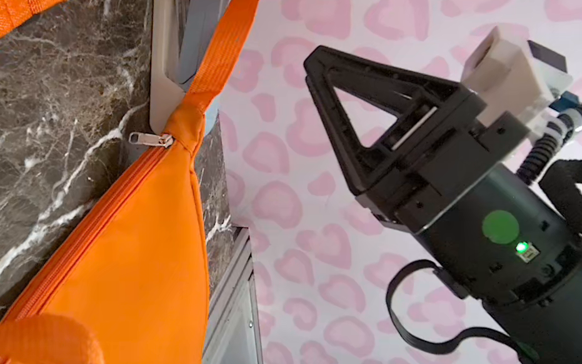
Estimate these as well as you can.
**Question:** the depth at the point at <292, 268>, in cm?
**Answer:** It's 64.9 centimeters away.

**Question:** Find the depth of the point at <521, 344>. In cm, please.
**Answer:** Approximately 25.5 centimeters.

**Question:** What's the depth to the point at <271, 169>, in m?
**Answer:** It's about 0.587 meters away.

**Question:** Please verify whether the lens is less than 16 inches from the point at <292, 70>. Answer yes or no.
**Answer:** No

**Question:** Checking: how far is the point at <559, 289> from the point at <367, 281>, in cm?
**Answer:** It's about 40.8 centimeters.

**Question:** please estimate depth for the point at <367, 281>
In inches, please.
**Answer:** The depth is 24.9 inches.

